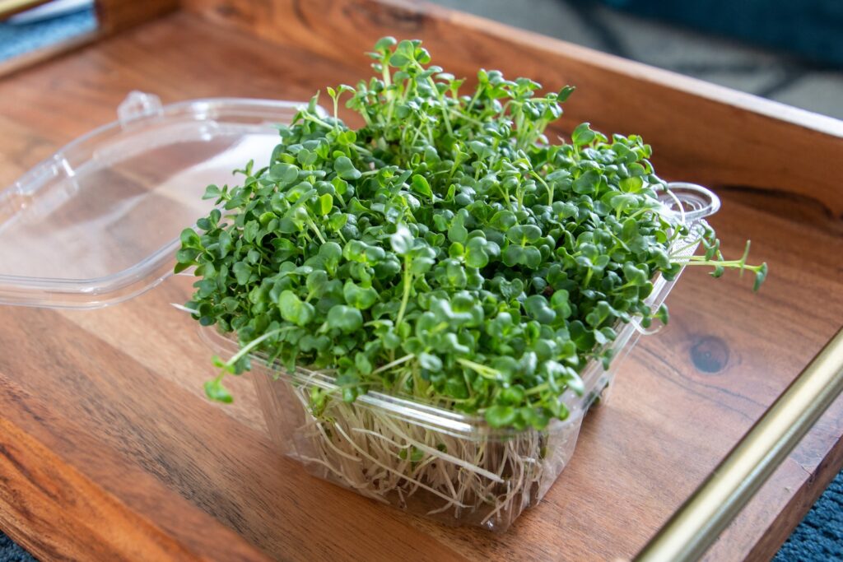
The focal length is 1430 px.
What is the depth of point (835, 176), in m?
0.47
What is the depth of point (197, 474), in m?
0.40
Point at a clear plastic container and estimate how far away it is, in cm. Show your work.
Location: (440, 435)
Edges: (309, 469), (654, 330)
Size in pixels = sqrt((654 - 309)^2 + (469 - 330)^2) = 372 px
Real size ≈ 9.8 cm
Depth = focal length * real size / size in pixels = 1430 * 9.8 / 372 = 37.7 cm
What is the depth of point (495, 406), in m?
0.34
